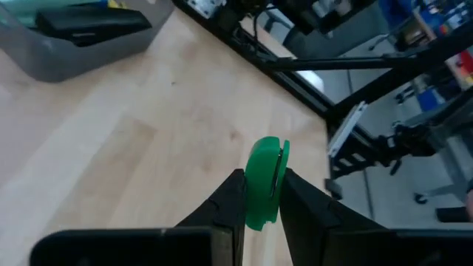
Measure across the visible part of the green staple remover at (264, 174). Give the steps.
Physical span ≈ 4.0 cm
Endpoints: (253, 230), (272, 136)
Apparent span = √((272 - 253)² + (230 - 136)²) = 96 px
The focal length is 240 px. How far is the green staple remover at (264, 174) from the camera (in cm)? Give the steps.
Depth = focal length · physical span / apparent span = 240 · 4.0 / 96 = 10.0 cm
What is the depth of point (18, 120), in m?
0.241
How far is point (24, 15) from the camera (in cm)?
26.9
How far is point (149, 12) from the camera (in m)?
0.357
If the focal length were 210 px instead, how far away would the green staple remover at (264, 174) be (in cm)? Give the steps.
Depth = focal length · physical span / apparent span = 210 · 4.0 / 96 = 8.8 cm
